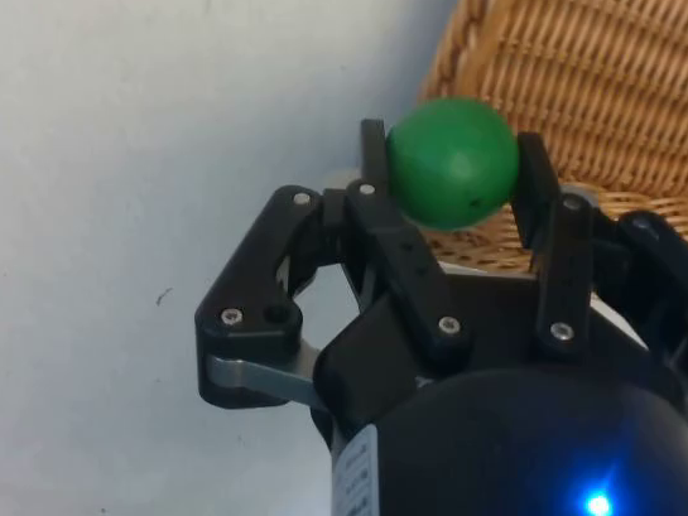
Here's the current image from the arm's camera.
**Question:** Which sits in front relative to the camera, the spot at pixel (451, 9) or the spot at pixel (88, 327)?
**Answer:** the spot at pixel (451, 9)

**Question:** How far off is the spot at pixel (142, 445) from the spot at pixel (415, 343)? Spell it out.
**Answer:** four hundred fifteen millimetres

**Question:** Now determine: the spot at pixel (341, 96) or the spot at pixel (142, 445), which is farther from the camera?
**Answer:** the spot at pixel (142, 445)

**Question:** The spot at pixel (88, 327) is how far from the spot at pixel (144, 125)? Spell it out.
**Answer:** one hundred forty-one millimetres

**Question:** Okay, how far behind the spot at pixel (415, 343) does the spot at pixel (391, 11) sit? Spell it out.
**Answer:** one hundred ninety-three millimetres

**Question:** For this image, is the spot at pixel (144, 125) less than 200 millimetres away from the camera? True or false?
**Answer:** false

